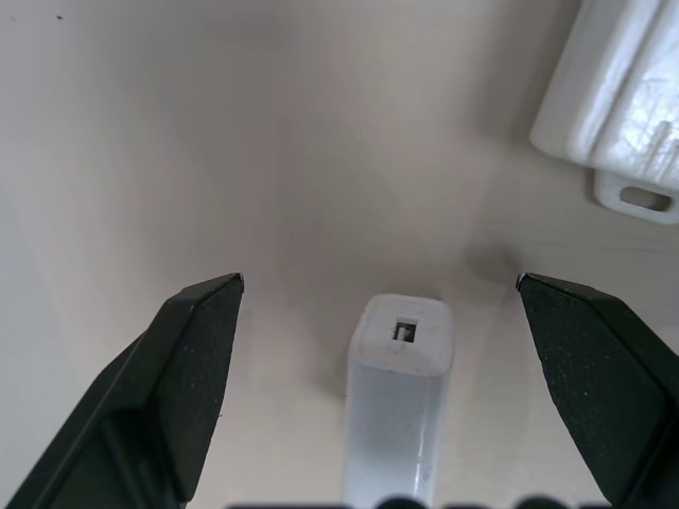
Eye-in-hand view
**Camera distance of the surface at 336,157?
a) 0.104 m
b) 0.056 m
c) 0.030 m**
a

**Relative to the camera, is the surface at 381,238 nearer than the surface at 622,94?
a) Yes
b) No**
b

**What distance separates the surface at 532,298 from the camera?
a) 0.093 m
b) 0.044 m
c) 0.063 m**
a

